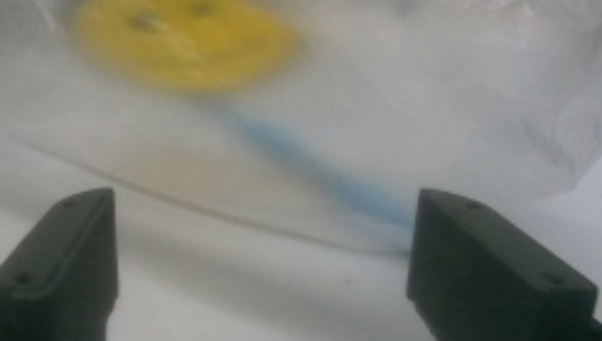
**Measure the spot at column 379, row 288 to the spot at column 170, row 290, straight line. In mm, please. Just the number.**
89

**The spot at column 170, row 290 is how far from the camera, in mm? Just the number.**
226

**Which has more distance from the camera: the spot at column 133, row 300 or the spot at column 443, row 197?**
spot at column 133, row 300

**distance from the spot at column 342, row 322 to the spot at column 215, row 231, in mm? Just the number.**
76

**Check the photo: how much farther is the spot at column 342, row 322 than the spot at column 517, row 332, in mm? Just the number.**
141

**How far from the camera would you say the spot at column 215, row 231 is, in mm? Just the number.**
254

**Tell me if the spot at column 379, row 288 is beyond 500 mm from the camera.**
No

